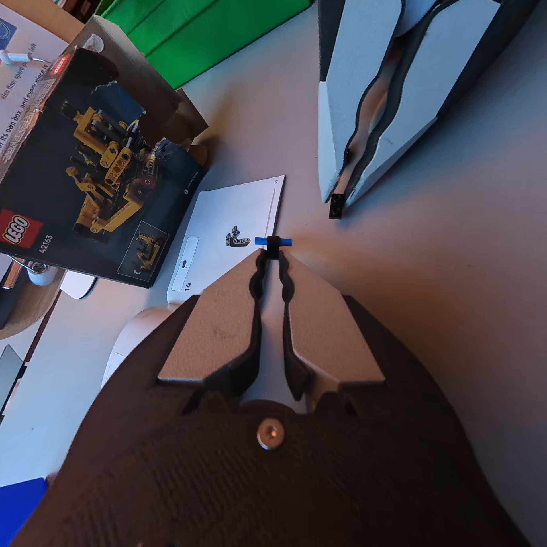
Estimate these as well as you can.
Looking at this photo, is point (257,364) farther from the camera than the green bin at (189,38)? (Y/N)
N
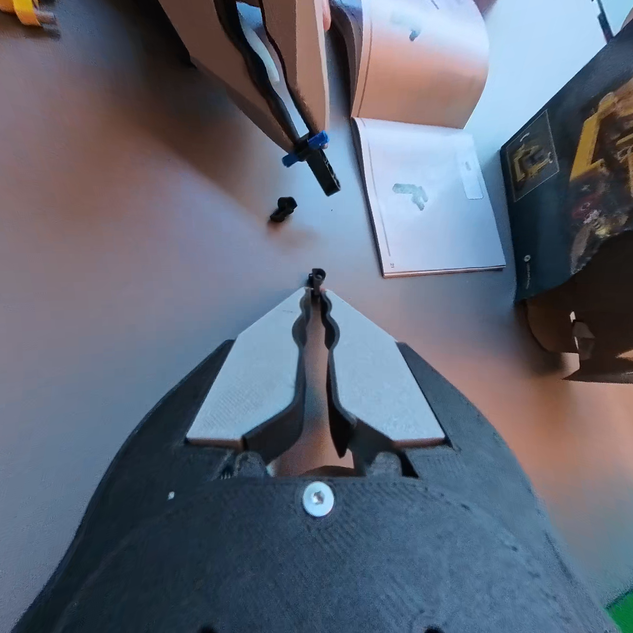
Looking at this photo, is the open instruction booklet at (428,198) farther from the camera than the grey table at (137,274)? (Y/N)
Y
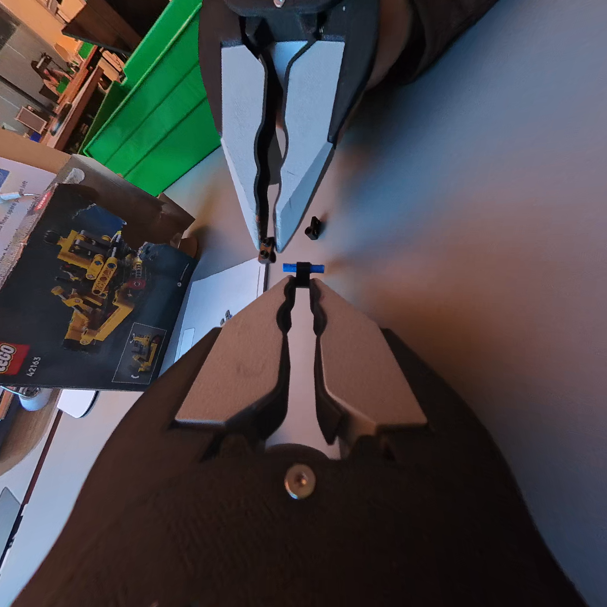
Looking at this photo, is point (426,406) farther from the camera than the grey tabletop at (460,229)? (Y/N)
N
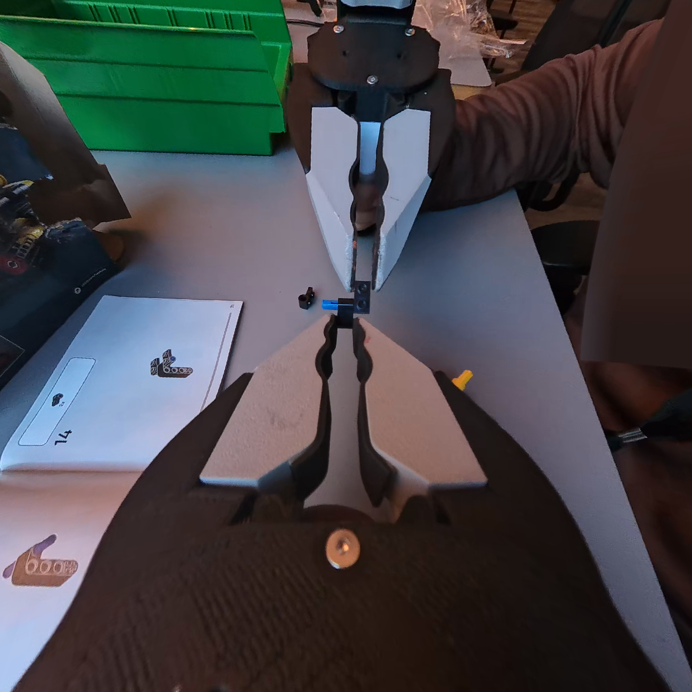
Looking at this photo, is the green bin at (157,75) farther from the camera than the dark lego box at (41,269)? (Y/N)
Y
